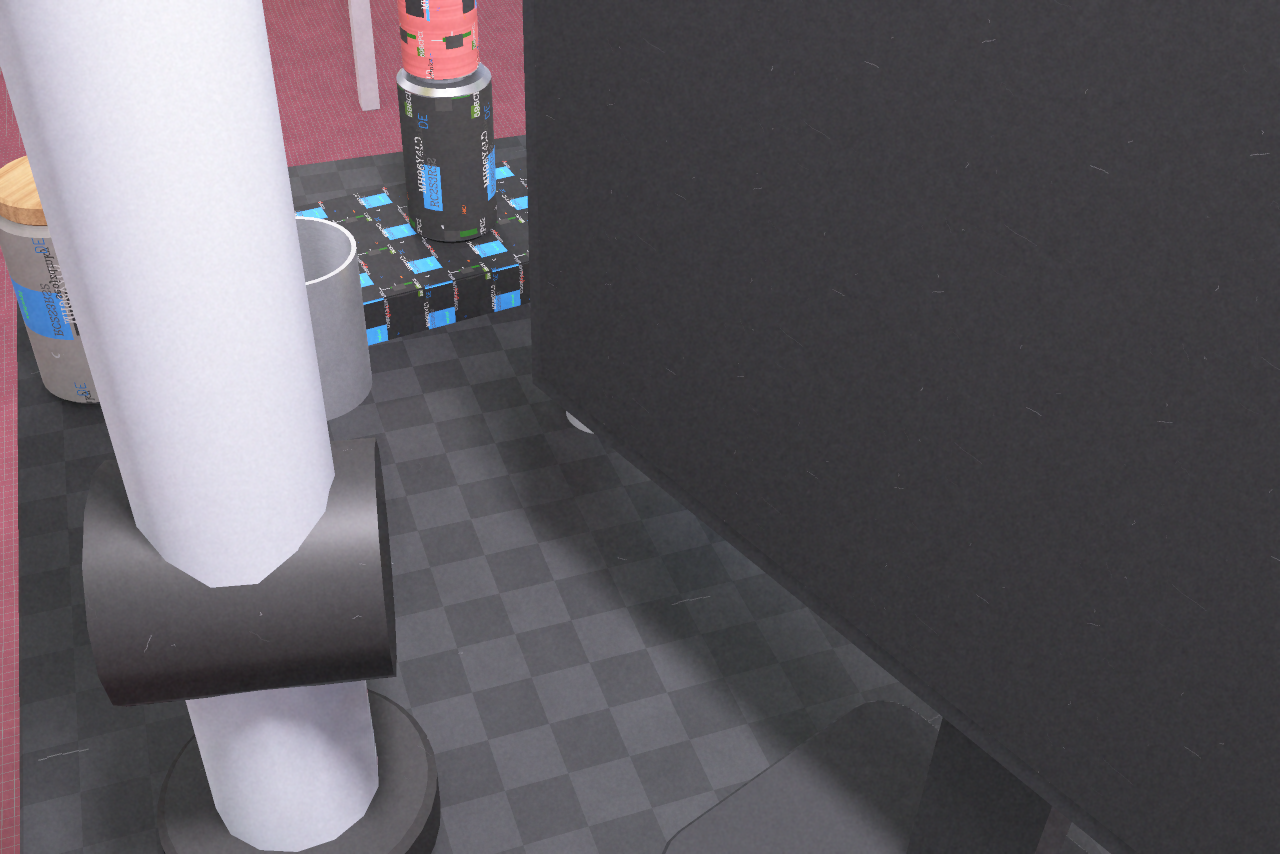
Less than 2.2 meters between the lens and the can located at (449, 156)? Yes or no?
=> Yes.
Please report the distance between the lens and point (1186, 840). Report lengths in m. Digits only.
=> 0.455
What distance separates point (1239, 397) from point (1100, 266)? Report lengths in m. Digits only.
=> 0.054
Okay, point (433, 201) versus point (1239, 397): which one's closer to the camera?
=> point (1239, 397)
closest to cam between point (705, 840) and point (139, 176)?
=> point (139, 176)
